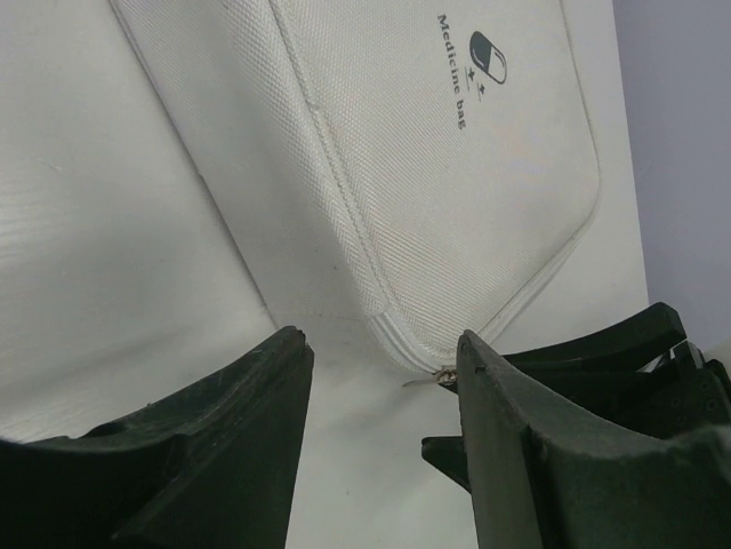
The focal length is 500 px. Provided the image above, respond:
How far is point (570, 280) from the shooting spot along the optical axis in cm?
52.0

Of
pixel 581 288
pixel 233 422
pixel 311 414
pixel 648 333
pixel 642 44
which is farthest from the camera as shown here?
pixel 642 44

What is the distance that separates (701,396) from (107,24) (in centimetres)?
30.5

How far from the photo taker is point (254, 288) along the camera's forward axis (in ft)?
0.86

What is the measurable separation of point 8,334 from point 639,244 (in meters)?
0.71

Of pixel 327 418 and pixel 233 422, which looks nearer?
pixel 233 422

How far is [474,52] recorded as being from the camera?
250 mm

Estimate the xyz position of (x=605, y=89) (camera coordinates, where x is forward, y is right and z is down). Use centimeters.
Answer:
(60.4, 30.3, -23.2)

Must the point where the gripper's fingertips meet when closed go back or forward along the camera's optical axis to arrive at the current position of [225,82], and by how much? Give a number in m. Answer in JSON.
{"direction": "forward", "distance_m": 0.046}

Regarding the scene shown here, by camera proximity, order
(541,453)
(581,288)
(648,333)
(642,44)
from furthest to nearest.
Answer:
(642,44)
(581,288)
(648,333)
(541,453)

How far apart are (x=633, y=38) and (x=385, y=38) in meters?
0.61

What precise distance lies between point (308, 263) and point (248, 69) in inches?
3.18

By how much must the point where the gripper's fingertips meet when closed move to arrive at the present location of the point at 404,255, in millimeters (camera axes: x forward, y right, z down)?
(68, 12, -27)

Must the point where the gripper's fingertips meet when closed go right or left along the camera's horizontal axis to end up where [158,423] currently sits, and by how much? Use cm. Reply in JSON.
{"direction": "left", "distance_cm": 3.7}

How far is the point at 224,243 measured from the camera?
254mm

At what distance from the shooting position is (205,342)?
0.24 meters

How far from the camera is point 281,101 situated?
0.607 feet

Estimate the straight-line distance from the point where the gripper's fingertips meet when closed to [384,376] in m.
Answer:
0.18

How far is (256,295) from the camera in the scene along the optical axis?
26.5cm

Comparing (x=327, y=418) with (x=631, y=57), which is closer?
(x=327, y=418)

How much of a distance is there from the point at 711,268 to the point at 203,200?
699mm

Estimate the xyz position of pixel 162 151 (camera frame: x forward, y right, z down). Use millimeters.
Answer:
(234, -93, -56)

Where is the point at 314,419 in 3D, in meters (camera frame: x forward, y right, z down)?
(0.288, -0.029, 0.084)

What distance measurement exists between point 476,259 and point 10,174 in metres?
0.20

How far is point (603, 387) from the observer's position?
0.24m

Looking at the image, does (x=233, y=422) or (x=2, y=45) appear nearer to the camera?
(x=233, y=422)

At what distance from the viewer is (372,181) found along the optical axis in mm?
206
